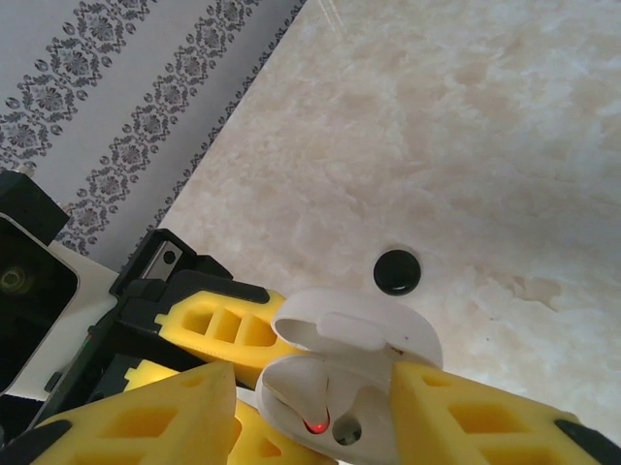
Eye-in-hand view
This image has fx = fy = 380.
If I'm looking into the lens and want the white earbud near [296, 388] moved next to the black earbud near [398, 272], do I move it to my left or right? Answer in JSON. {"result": "left"}
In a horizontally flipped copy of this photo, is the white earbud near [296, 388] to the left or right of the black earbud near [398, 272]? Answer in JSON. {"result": "right"}
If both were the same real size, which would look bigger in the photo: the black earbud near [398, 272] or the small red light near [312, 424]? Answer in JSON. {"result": "the small red light"}
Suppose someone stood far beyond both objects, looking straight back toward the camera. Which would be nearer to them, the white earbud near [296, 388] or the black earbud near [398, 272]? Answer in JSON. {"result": "the black earbud"}
